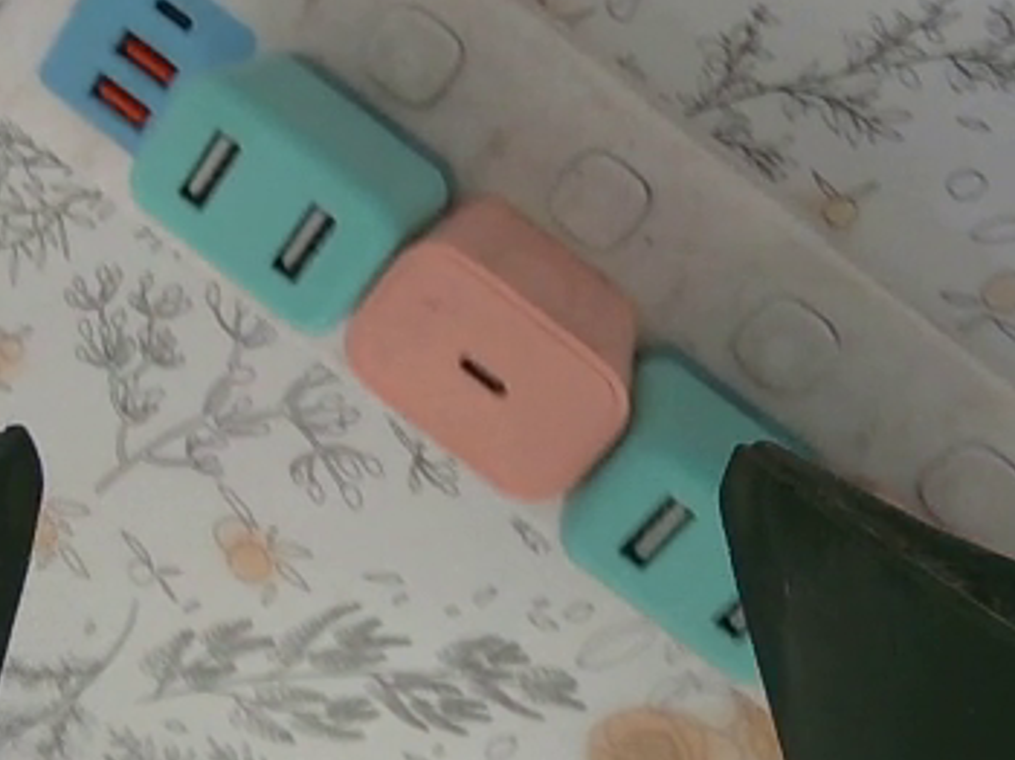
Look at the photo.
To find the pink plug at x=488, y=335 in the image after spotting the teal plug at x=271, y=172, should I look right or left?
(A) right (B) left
A
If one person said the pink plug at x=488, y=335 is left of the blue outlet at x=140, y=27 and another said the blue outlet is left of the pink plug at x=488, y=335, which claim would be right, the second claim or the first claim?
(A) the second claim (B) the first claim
A
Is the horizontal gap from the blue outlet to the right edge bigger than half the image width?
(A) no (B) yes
B
